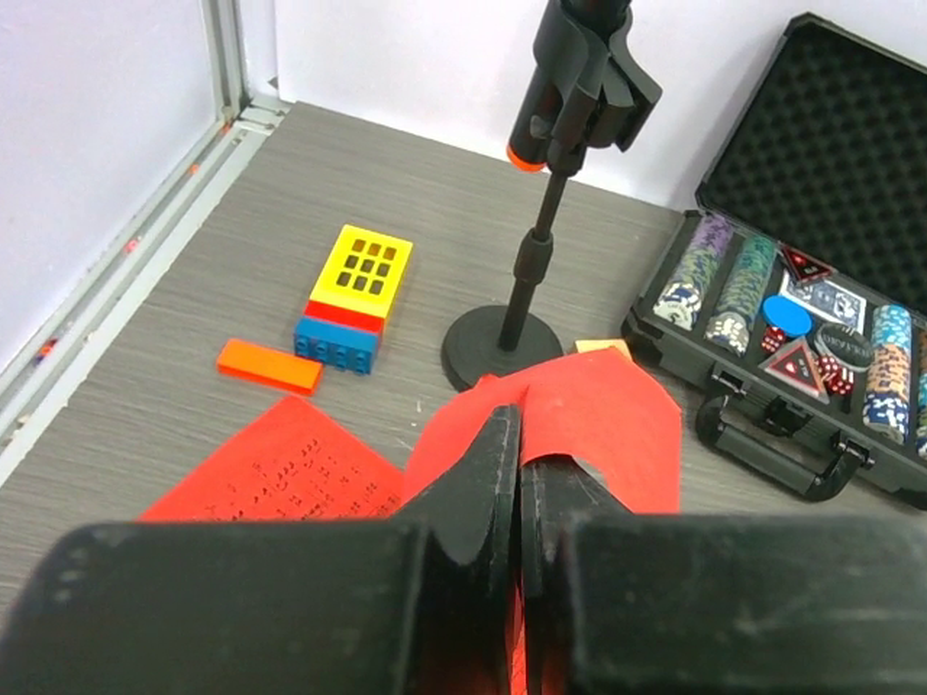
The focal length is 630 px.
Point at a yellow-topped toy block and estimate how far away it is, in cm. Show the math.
Position in the image: (368, 259)
Endpoints: (326, 261), (400, 283)
Size in the image = √((400 - 326)² + (283 - 261)²) = 77 px
Actual size ≈ 6.7 cm
Distance = focal length × actual size / size in the image = 630 × 6.7 / 77 = 54.8 cm
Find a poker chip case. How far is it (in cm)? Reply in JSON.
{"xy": [884, 173], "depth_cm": 63.5}
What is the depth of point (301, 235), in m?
0.601
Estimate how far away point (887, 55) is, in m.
0.582
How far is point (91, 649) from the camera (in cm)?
3.0
